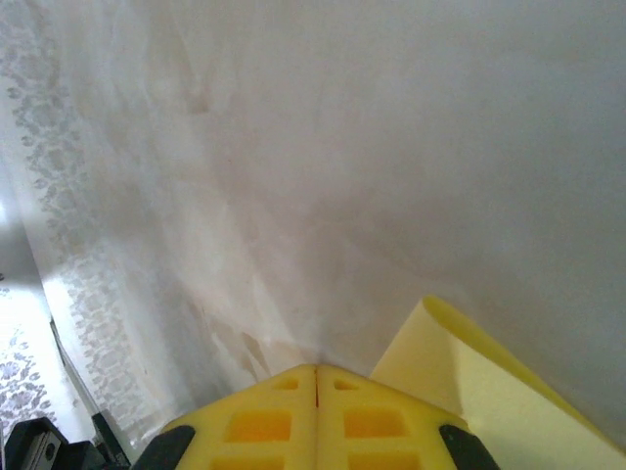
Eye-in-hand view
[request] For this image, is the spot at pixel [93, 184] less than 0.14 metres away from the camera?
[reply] no
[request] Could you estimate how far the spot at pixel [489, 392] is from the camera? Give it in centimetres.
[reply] about 6 centimetres
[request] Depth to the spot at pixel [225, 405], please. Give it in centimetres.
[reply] about 7 centimetres
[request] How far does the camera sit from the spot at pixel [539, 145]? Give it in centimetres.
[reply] about 5 centimetres
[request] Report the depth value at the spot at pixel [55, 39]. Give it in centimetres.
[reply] about 17 centimetres
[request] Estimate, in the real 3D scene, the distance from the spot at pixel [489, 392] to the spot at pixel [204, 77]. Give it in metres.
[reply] about 0.09 metres
